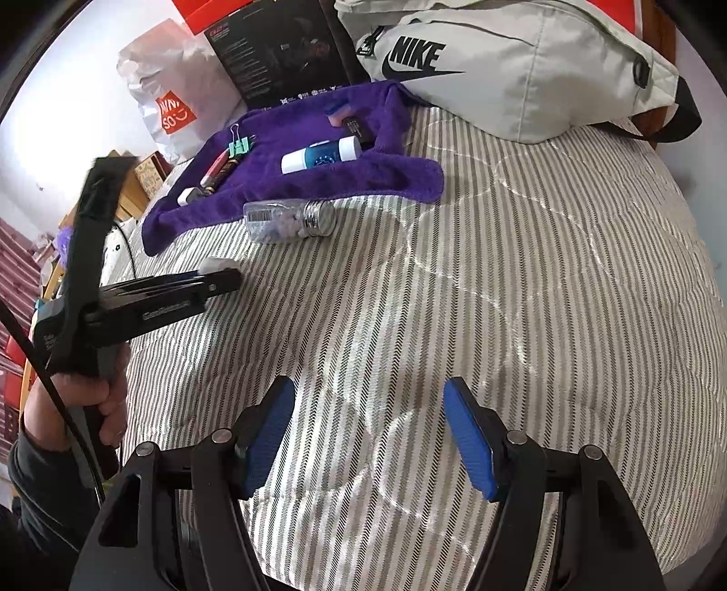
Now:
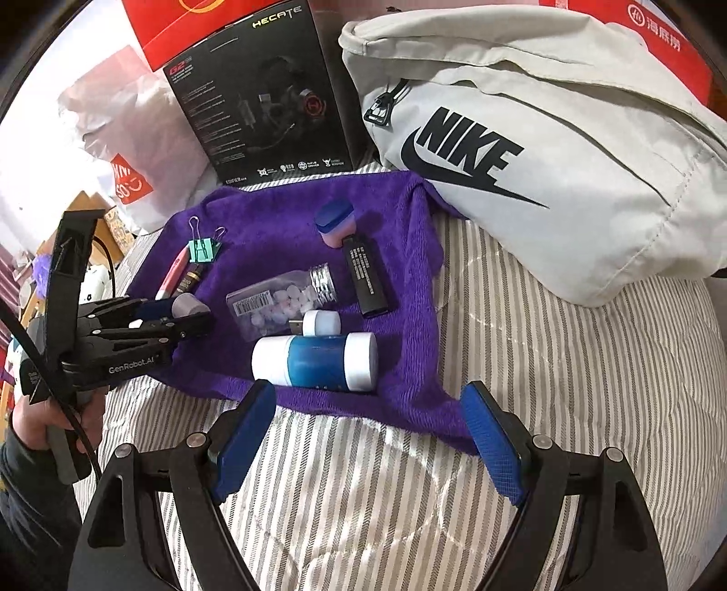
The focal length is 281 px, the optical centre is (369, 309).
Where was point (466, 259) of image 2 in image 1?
[427, 123]
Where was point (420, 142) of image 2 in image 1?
[392, 59]
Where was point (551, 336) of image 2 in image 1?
[490, 156]
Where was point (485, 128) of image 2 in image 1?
[425, 41]
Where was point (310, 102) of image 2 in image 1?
[318, 47]
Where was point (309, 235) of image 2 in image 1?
[320, 126]
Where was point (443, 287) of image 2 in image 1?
[410, 136]
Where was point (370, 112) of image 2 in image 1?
[360, 49]
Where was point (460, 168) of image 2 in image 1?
[415, 68]
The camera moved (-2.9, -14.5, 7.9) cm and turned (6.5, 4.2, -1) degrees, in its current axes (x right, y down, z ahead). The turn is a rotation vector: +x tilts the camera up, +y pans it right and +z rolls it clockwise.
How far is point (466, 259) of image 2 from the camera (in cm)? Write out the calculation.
Same point in image 1: (427, 123)
Lens distortion: too large to triangulate
Estimated depth ≈ 22.1 cm
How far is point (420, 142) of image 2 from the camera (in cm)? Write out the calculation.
Same point in image 1: (392, 59)
Lens distortion: too large to triangulate
Estimated depth ≈ 20.5 cm
